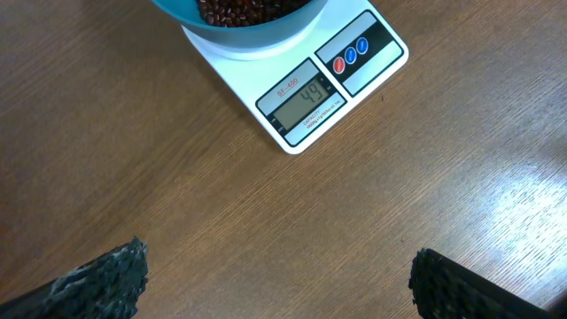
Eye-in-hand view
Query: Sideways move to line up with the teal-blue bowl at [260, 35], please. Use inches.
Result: Left 0.6 in.
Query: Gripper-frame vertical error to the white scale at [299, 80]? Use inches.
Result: Up 0.8 in.
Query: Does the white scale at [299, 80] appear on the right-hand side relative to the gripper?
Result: Yes.
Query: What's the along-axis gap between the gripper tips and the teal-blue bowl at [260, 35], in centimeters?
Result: About 15.6 cm.
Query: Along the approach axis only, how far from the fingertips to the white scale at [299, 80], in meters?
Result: About 0.202 m.
